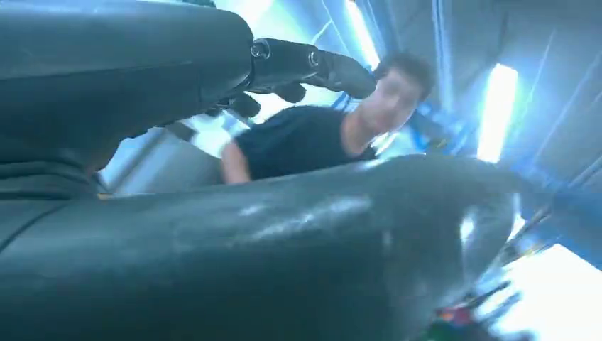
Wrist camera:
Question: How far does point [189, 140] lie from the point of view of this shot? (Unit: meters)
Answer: Somewhere near 0.955 meters.

